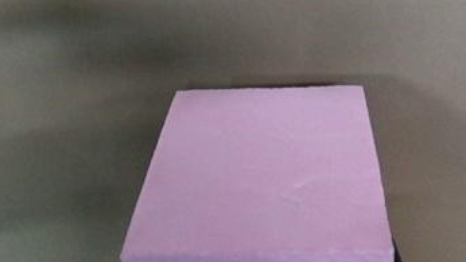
I'm trying to aim at the block at <257, 251> — tell me the sideways and up/down shift. Answer: 0.0 centimeters left, 2.7 centimeters up
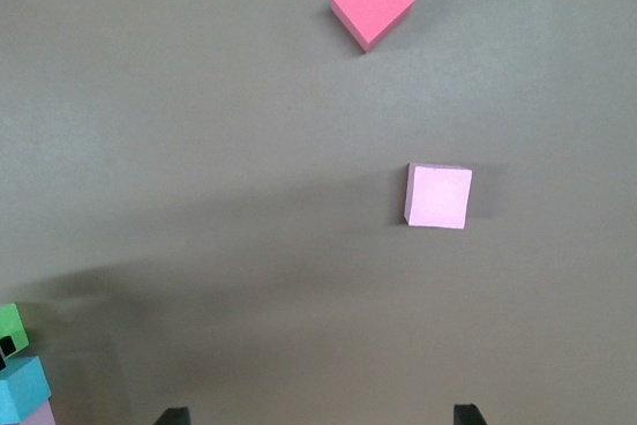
I'm trying to aim at the pink block at <436, 201> — tell me the sideways and up/down shift. Answer: 10.0 centimeters right, 7.3 centimeters up
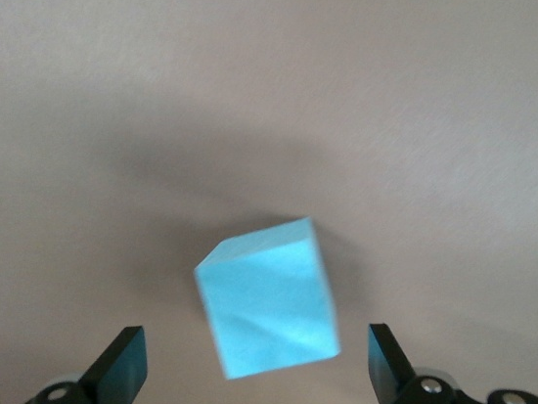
I'm trying to aim at the light blue block at <262, 281> — tell me the sideways and up/down shift. Answer: 0.1 centimeters right, 1.4 centimeters up
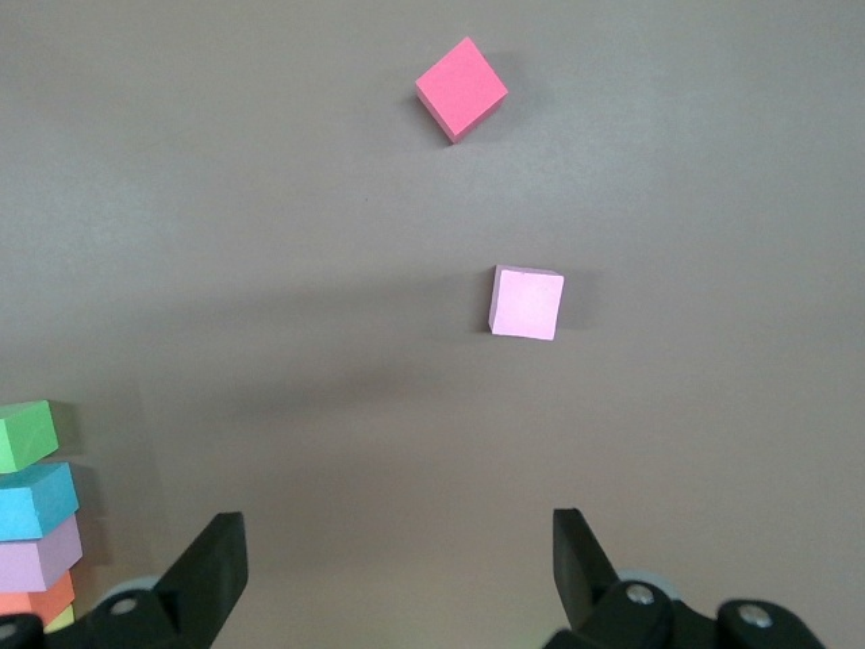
I'm trying to aim at the pink block at <527, 294> — tell me the sideways and up/down shift. Answer: 10.0 centimeters right, 5.2 centimeters up
